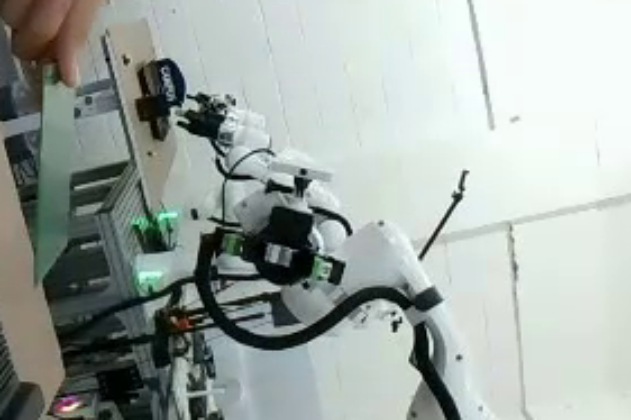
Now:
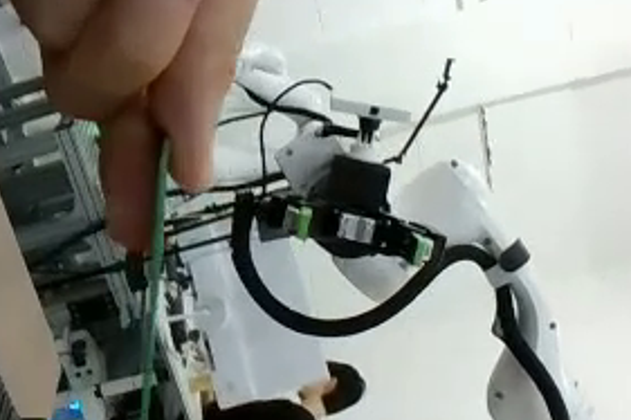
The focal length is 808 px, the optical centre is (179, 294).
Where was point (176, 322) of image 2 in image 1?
[194, 398]
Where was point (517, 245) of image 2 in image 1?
[431, 290]
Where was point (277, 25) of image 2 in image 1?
[319, 141]
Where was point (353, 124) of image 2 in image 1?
[289, 182]
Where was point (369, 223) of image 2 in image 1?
[288, 251]
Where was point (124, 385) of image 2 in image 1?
out of view
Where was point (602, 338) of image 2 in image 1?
out of view
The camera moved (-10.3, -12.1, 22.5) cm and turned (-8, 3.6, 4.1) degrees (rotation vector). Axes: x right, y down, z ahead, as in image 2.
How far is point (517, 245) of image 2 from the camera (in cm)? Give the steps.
Same point in image 1: (431, 290)
Lens distortion: too large to triangulate
Depth by eye ≈ 81.3 cm
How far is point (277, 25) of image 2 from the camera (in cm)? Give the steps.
Same point in image 1: (319, 141)
Lens distortion: too large to triangulate
Depth by eye ≈ 409.4 cm
